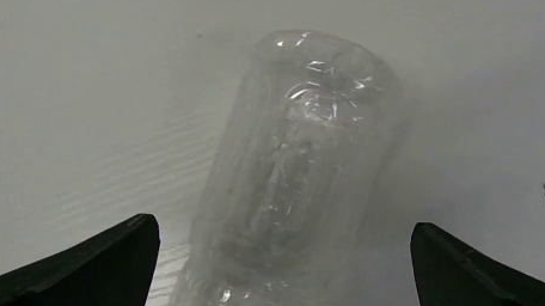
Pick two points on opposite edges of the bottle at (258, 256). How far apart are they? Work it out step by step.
True span ≈ 7.0 cm
Opposite edges: (191, 234), (335, 282)
Span in pixels = √((335 − 191)² + (282 − 234)²) = 152 px
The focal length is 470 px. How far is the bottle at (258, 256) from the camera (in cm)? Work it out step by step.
Depth = focal length × true span / span in pixels = 470 × 7.0 / 152 = 21.6 cm
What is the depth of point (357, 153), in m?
0.223
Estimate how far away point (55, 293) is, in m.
0.090
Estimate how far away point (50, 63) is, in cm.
22.3
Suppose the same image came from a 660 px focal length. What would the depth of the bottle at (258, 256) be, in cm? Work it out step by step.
Depth = focal length × true span / span in pixels = 660 × 7.0 / 152 = 30.4 cm
